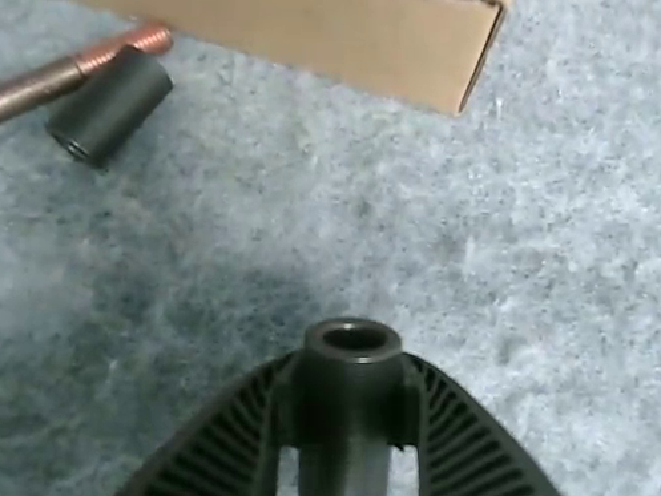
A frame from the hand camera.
The range from the camera to the black cylindrical sleeve @ (339, 456) is 114 mm.
A string stretched from the black cylindrical sleeve @ (339, 456) to the spot at (0, 197) would measure 128 mm.
Measured from the camera, the closer of the spot at (315, 77) and the spot at (335, 462) is the spot at (335, 462).
The image puts the spot at (4, 285) at a depth of 171 mm.
Comparing the spot at (36, 53) with the spot at (170, 391), the nearer to the camera is the spot at (170, 391).
